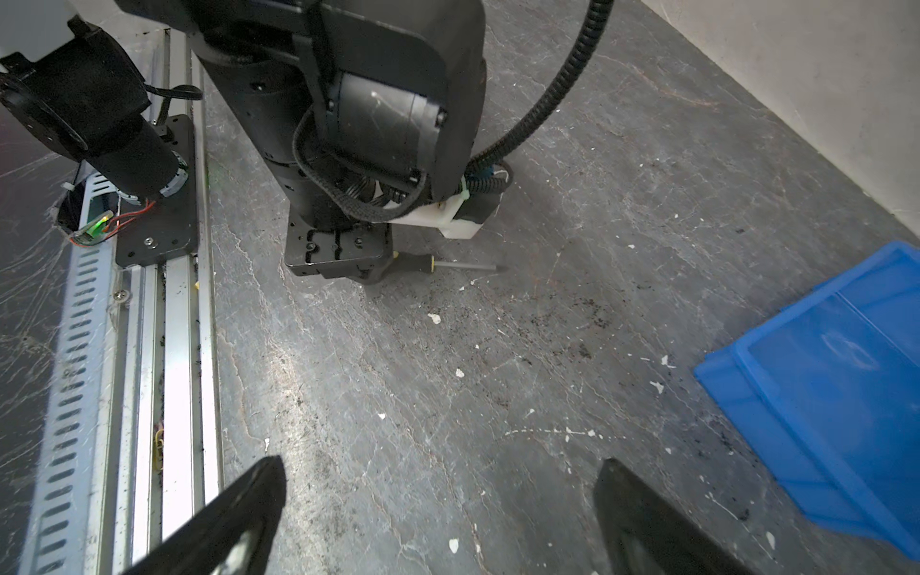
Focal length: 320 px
1. Pick whichever of the blue bin seen at (756, 422) and the screwdriver seen at (437, 264) is closer to the fingertips. Reply in plain English.
The answer is the screwdriver.
